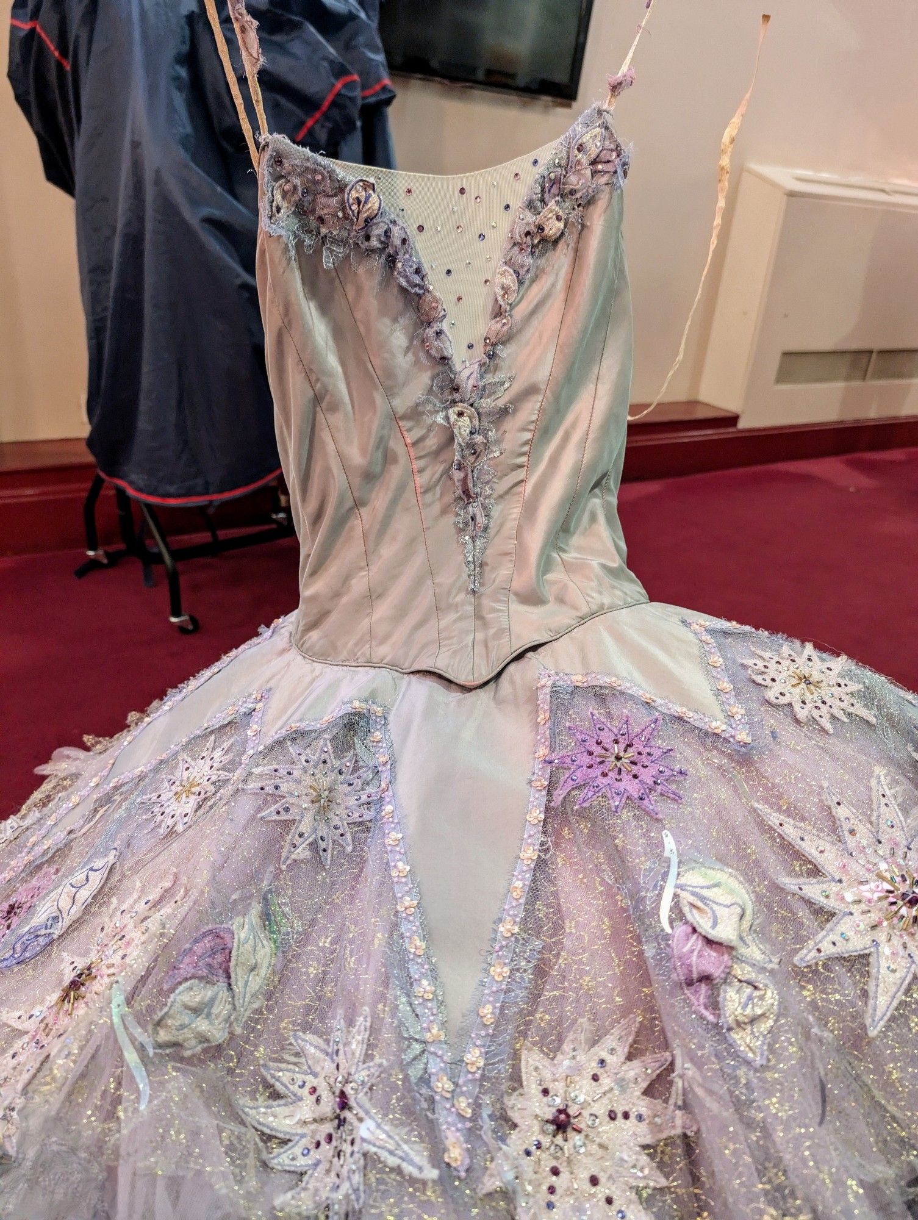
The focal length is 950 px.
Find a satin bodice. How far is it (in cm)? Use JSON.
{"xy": [443, 433], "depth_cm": 71.8}
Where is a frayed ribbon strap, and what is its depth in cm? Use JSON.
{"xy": [717, 215], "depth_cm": 79.3}
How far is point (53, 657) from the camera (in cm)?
109.5
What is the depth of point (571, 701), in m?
0.64
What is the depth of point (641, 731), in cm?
61.3
